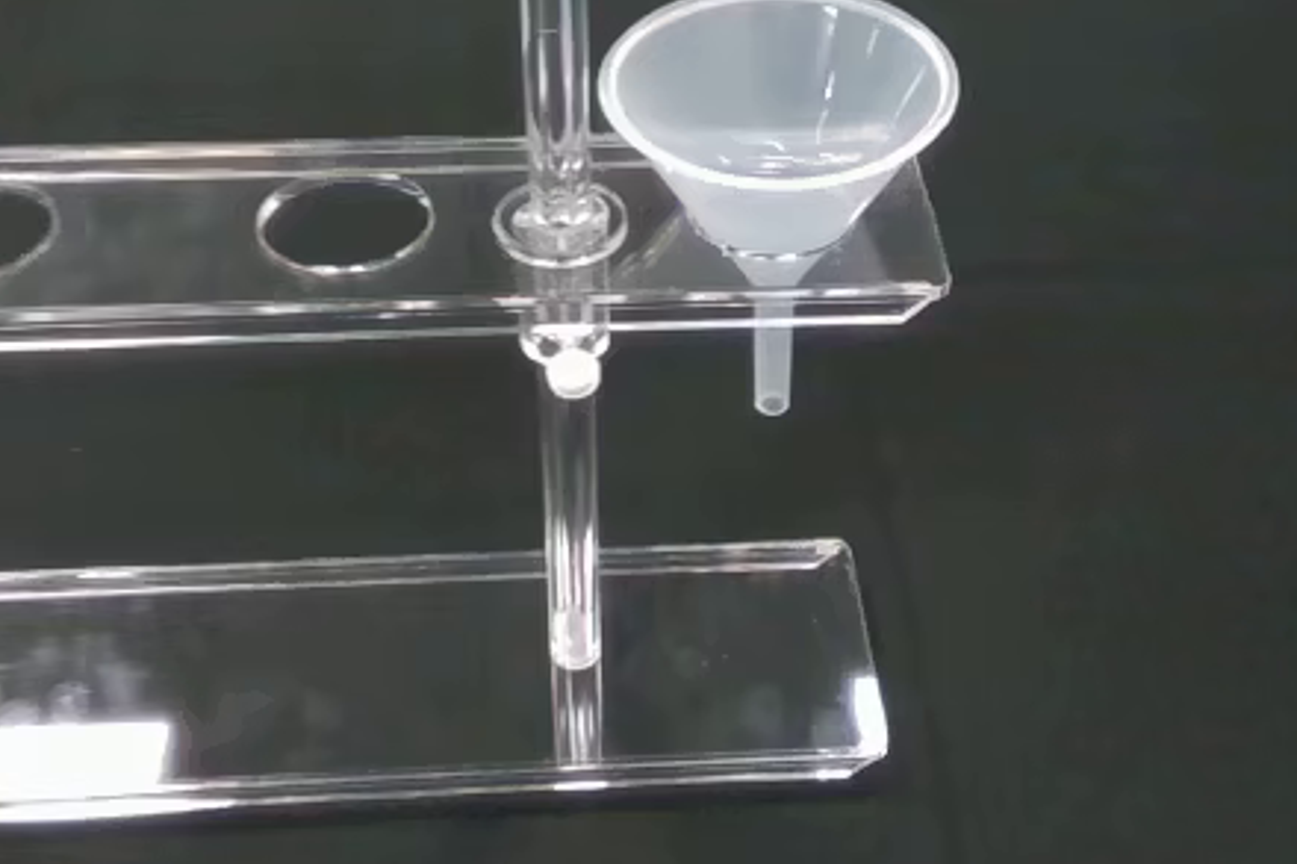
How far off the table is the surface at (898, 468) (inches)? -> Its height is 0.0 inches.
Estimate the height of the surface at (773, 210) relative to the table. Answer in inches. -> It's 8.4 inches up.
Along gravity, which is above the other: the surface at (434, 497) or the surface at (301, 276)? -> It's the surface at (301, 276).
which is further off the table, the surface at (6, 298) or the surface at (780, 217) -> The surface at (780, 217) is higher.
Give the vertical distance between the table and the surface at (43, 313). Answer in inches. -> Its height is 7.1 inches.
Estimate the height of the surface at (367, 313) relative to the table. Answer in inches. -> Its height is 7.1 inches.
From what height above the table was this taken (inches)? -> The camera is at 18.2 inches.
